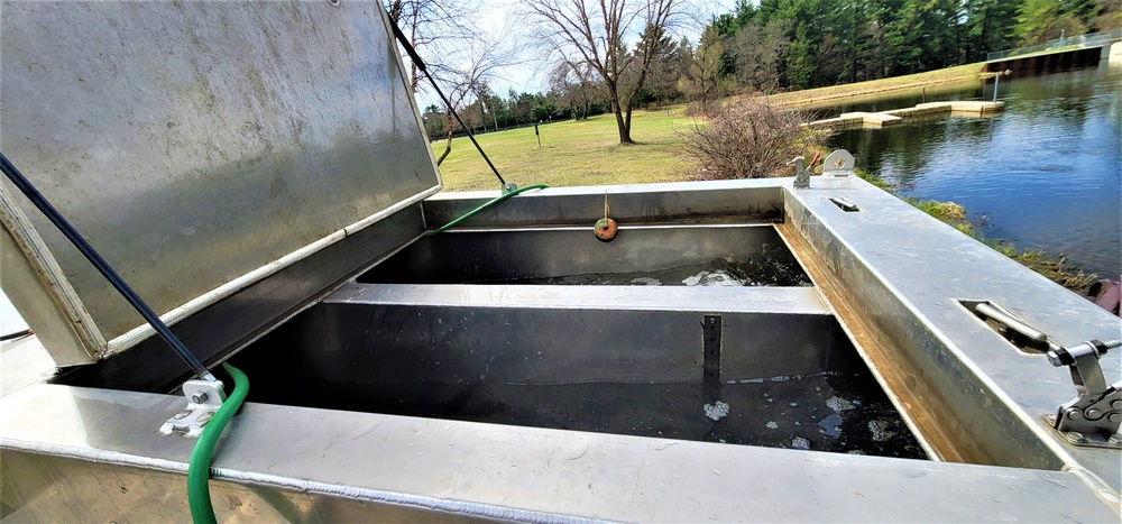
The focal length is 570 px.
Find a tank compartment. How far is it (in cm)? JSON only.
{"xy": [586, 368], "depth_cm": 80.2}
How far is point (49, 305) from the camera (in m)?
0.57
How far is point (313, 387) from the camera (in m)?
0.89
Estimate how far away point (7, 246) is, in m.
0.53
